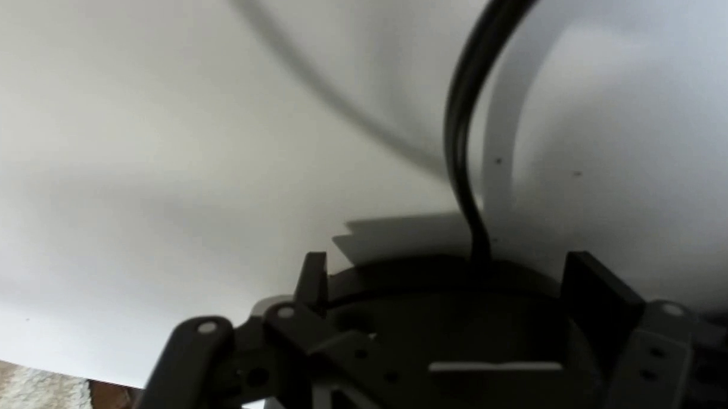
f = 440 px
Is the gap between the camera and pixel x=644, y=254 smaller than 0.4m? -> yes
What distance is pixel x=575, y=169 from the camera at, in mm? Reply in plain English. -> The depth of pixel x=575, y=169 is 132mm.
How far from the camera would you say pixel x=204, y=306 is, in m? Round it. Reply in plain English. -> The camera is separated from pixel x=204, y=306 by 0.23m.
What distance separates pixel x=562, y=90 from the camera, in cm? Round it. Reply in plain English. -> Along the camera's viewing axis, pixel x=562, y=90 is 11cm out.
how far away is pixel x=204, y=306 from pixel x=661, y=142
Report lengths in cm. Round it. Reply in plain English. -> The segment joining pixel x=661, y=142 and pixel x=204, y=306 has a length of 21cm.
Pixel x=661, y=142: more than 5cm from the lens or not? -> yes
